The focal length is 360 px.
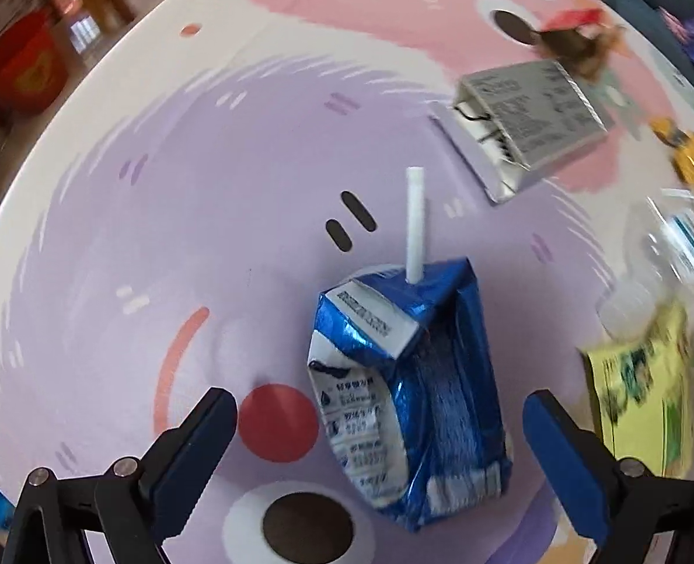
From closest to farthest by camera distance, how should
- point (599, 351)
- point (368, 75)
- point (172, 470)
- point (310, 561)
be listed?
point (172, 470), point (310, 561), point (599, 351), point (368, 75)

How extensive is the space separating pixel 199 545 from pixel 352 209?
18.1 centimetres

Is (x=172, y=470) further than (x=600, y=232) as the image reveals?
No

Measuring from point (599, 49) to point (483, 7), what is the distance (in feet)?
0.392

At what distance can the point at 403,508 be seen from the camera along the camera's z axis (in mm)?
128

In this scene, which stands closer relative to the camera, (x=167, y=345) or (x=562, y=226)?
(x=167, y=345)

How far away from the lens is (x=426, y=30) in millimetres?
222

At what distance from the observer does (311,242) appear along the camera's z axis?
167 millimetres

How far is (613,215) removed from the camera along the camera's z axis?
20.7 cm

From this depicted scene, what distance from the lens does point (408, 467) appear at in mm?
130

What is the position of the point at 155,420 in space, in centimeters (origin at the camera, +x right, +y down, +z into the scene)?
(-8.8, 6.1, 13.7)

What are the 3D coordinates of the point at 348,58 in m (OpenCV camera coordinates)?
(-0.003, -0.144, 0.201)

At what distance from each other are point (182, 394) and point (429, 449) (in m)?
0.108

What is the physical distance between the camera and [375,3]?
0.223 meters

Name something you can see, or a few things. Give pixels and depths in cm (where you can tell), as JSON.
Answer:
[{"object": "cartoon-printed mat", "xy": [99, 245], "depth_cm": 15.0}, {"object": "silver box", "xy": [532, 117]}, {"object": "clear wrapper", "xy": [665, 257]}, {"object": "blue drink carton", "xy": [419, 386], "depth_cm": 13.6}, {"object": "yellow-green packet", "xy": [648, 386], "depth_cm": 15.0}]

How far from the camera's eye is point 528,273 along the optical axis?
18.2 centimetres

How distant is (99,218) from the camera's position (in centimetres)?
15.3

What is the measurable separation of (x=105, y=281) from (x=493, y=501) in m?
0.223
